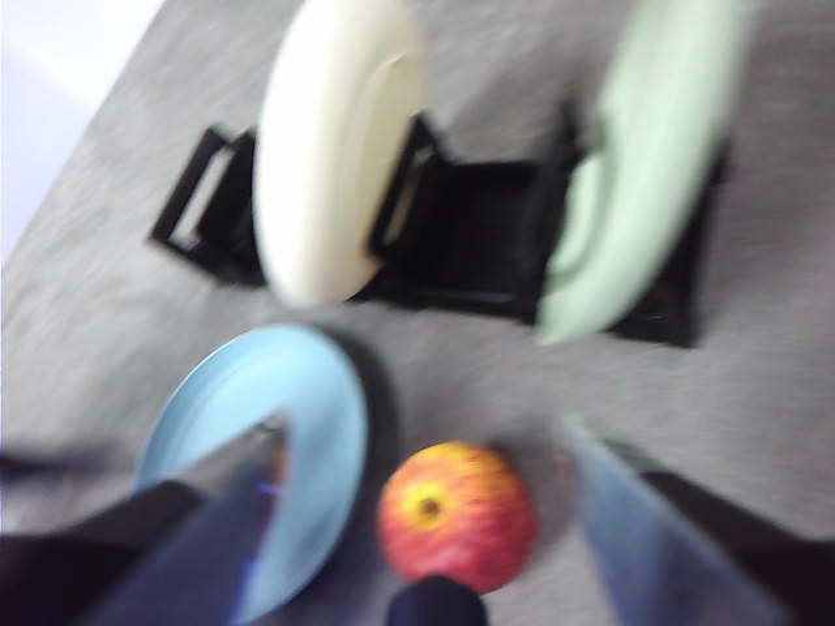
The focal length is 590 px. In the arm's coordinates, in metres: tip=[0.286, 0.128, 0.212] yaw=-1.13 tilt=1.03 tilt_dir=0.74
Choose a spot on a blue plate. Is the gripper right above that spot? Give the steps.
Blue plate: pixel (274, 368)
Going straight down, the gripper lands at: (605, 575)
Gap right in the picture ≈ -0.220 m
Gap up in the picture ≈ 0.157 m
Picture right, in the arm's axes = (cos(yaw), sin(yaw)) = (cos(-1.13), sin(-1.13)) = (0.427, -0.904)
Picture up, in the arm's axes = (-sin(yaw), cos(yaw)) = (0.904, 0.427)
Move = gap right × picture right + gap up × picture up = -0.220 × (0.427, -0.904) + 0.157 × (0.904, 0.427) = (0.048, 0.266) m
Target = tip + move = (0.286, 0.128) + (0.048, 0.266) = (0.334, 0.394) m
Length of the move = √(0.048² + 0.266²) = 0.270 m
Lined up (within 0.02 m)? 0.270 ≥ 0.02, so no
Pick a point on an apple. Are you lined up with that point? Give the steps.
Apple: pixel (457, 511)
Going straight down, the gripper lands at: (605, 575)
Gap right in the picture ≈ -0.050 m
Gap up in the picture ≈ 0.019 m
Picture right, in the arm's axes = (cos(yaw), sin(yaw)) = (cos(-1.13), sin(-1.13)) = (0.427, -0.904)
Picture up, in the arm's axes = (-sin(yaw), cos(yaw)) = (0.904, 0.427)
Move = gap right × picture right + gap up × picture up = -0.050 × (0.427, -0.904) + 0.019 × (0.904, 0.427) = (-0.004, 0.053) m
Target = tip + move = (0.286, 0.128) + (-0.004, 0.053) = (0.282, 0.181) m
Length of the move = √((-0.004)² + 0.053²) = 0.053 m
Lined up (within 0.02 m)? 0.053 ≥ 0.02, so no
